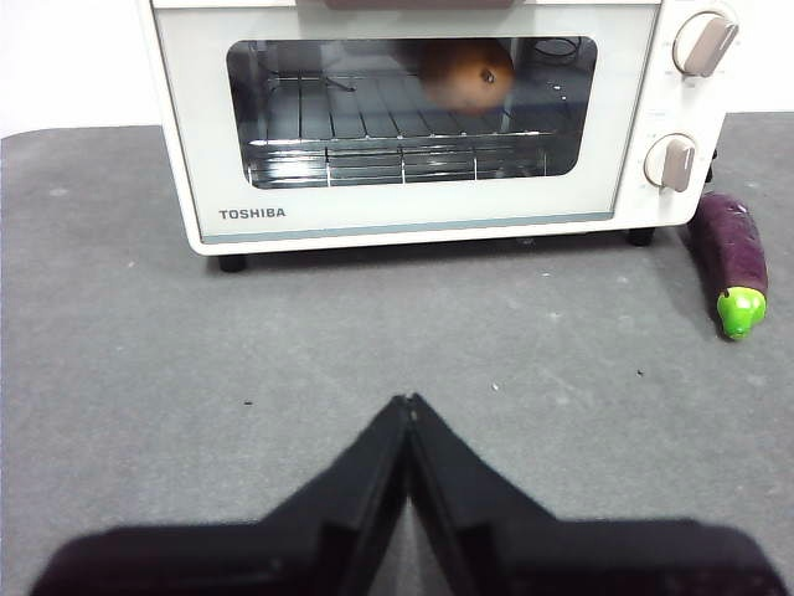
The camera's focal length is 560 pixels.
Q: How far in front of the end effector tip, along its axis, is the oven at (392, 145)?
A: 26.6 cm
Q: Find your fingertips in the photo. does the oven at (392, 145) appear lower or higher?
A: higher
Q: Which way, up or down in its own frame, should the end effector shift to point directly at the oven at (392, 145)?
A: up
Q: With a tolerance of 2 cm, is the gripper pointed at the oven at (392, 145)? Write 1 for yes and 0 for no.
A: 0
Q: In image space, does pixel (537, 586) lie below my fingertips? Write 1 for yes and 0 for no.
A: 1
